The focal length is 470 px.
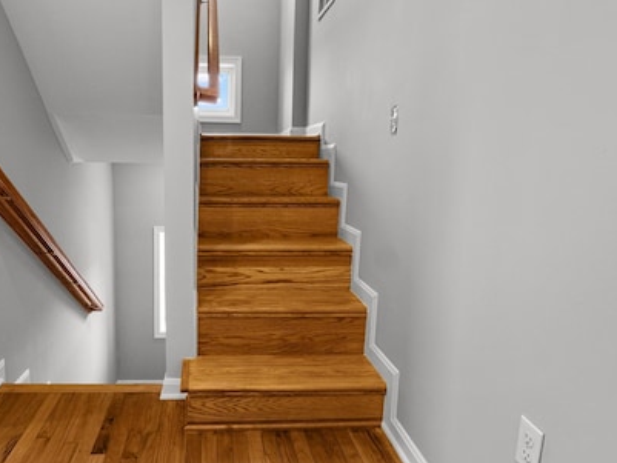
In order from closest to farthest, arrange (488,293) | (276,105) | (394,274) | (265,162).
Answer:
(488,293), (394,274), (265,162), (276,105)

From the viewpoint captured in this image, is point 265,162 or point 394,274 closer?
point 394,274

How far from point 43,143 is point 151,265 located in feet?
9.50

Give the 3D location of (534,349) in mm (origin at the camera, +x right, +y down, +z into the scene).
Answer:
(494, 265, 1138)

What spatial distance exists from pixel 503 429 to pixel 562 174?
0.63m

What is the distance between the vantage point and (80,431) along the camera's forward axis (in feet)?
5.69

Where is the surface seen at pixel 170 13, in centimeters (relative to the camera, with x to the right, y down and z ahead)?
(-57, -90, 191)

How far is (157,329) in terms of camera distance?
18.5ft

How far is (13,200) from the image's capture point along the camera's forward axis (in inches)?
78.7

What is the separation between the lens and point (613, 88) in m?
0.95

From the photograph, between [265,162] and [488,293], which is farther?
[265,162]

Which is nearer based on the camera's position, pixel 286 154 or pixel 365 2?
pixel 365 2

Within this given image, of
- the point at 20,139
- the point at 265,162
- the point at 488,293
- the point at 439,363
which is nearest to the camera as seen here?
the point at 488,293

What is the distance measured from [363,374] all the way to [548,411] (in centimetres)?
101

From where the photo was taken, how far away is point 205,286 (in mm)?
2311

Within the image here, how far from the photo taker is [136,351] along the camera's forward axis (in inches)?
221

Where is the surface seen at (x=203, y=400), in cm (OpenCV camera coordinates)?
(-42, 67, 182)

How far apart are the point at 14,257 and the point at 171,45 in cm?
139

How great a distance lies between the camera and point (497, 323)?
4.16ft

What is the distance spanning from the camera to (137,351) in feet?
18.5

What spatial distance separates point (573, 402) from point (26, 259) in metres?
2.57

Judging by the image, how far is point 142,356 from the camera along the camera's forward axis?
564 centimetres

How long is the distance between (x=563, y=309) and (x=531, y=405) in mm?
247
